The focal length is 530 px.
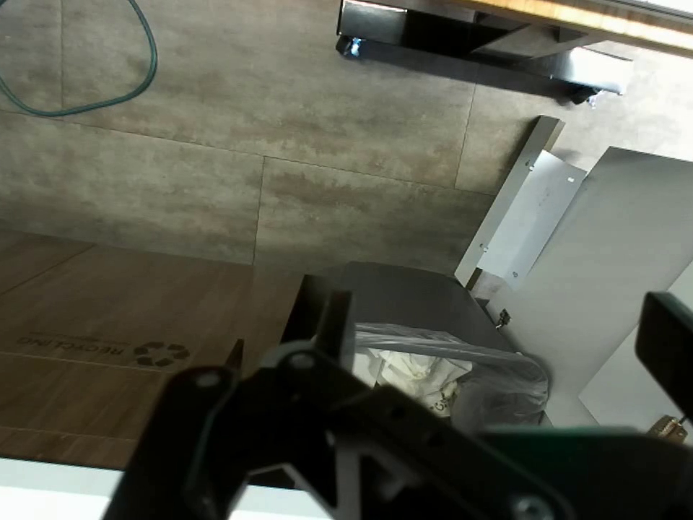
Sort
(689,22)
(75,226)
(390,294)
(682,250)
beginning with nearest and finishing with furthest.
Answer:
(689,22), (682,250), (390,294), (75,226)

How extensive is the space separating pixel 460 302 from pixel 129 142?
2.773 ft

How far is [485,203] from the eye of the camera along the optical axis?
4.223 ft

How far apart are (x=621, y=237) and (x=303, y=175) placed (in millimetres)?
724

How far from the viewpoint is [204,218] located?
132.9 centimetres

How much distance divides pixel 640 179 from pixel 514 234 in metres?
0.303

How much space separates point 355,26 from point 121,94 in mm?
566

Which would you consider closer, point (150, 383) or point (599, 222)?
point (150, 383)

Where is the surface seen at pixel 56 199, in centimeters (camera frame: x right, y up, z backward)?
(-68.3, 14.3, -132.8)

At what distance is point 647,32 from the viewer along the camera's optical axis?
57.3 centimetres

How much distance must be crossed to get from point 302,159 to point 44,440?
0.823 m

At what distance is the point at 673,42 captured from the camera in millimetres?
577

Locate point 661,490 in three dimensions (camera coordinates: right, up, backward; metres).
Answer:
(0.049, -0.036, -0.078)

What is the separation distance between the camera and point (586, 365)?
0.788 meters

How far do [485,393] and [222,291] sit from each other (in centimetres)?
57.1

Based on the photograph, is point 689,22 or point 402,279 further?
point 402,279

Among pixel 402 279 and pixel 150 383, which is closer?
pixel 150 383

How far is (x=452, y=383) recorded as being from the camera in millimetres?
1028

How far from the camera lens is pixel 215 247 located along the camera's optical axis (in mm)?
1351

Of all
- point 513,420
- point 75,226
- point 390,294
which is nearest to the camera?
point 513,420

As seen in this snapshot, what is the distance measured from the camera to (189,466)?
87mm

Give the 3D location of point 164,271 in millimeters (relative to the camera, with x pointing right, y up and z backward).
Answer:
(-395, -25, -1205)

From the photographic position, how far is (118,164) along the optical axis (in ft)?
4.256
